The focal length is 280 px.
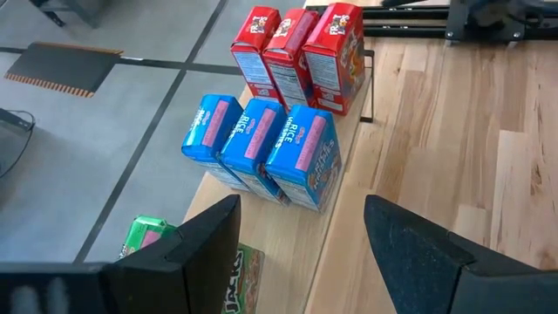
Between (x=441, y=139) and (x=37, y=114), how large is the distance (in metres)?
3.12

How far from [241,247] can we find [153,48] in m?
2.56

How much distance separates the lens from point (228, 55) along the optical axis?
2.07m

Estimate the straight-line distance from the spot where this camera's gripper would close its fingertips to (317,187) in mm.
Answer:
180

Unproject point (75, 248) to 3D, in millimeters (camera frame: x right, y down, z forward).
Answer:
(-1258, 544, 1711)

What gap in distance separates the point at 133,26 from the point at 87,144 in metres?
1.26

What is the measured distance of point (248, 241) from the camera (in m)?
0.36

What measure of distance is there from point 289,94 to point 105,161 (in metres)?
2.01

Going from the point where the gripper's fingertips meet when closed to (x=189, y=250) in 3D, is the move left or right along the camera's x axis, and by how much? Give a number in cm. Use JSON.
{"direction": "left", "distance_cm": 3.1}

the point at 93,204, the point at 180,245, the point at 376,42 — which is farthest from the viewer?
the point at 93,204

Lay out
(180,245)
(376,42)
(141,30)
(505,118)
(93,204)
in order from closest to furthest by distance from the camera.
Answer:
(180,245) < (505,118) < (376,42) < (93,204) < (141,30)

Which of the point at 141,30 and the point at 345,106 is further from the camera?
the point at 141,30

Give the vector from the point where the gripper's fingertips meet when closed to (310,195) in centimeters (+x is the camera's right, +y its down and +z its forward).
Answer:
(2.0, 1.7, 17.1)

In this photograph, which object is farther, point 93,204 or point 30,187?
point 30,187

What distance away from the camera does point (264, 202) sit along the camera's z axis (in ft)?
1.23

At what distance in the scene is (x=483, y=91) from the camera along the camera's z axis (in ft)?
1.67

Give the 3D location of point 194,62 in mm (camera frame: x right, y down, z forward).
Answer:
(-655, -739, 2146)

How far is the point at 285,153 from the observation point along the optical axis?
0.828 ft

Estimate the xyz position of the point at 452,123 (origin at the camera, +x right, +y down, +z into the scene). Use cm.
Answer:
(30.5, -6.4, 49.9)

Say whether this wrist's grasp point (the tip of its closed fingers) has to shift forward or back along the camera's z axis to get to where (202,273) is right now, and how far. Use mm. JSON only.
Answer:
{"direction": "back", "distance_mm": 42}

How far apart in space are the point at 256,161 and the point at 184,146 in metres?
0.08

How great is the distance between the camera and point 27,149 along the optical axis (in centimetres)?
226.8

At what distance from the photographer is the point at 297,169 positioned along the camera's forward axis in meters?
0.24

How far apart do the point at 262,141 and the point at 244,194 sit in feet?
0.46

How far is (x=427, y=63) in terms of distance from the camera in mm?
567

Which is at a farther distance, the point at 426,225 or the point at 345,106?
the point at 345,106

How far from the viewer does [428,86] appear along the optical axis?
54.4 centimetres
